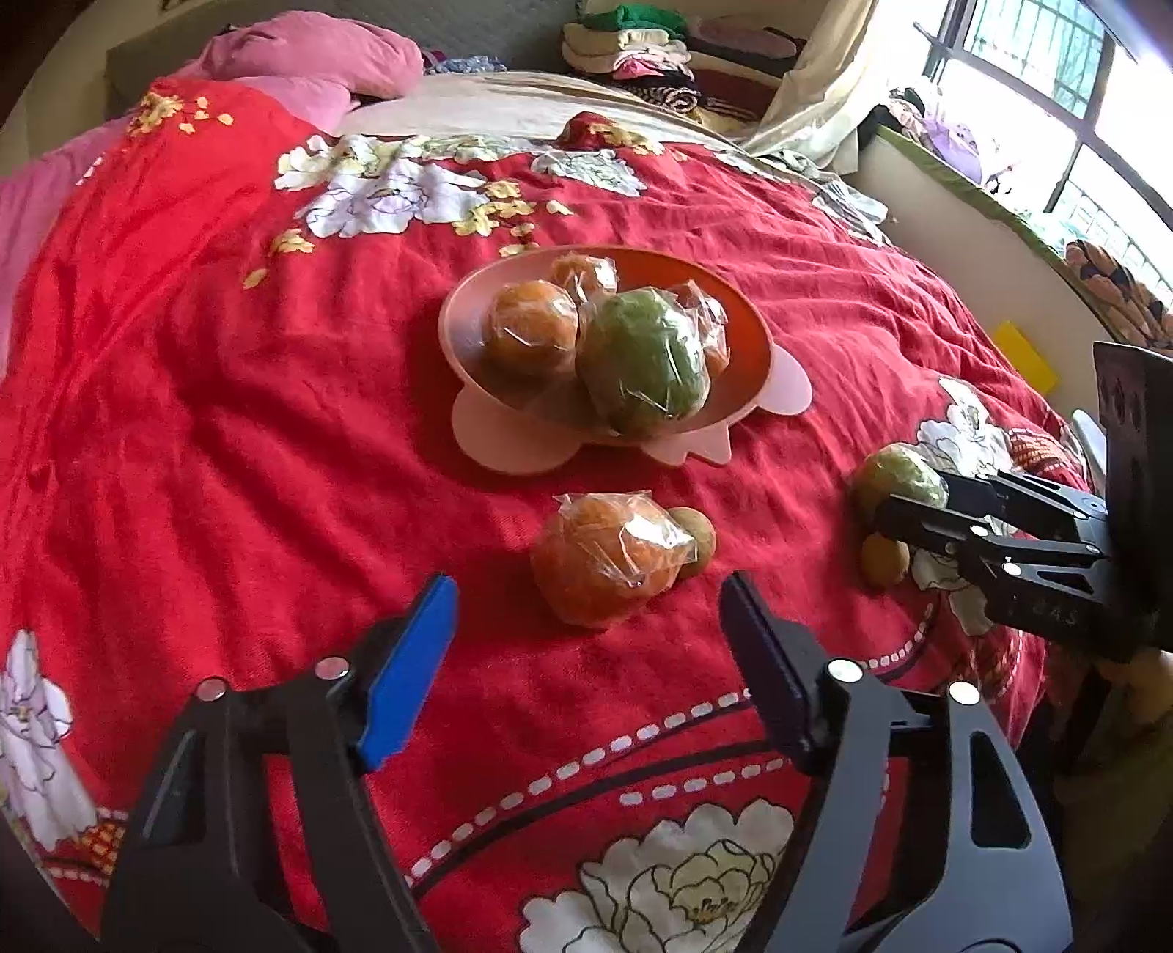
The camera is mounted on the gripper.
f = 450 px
Prompt: Which way, left or right in the image, would the small brown fruit at 881,557 be shoved if the green fruit at 641,355 were pushed straight into it?
Response: right

Prompt: Which would be easier to squeeze onto a nearly full shelf, the small brown fruit at 881,557 or the green fruit at 641,355?
Response: the small brown fruit

Prompt: Is it untrue that the green fruit at 641,355 is not right of the small brown fruit at 881,557?
Response: no

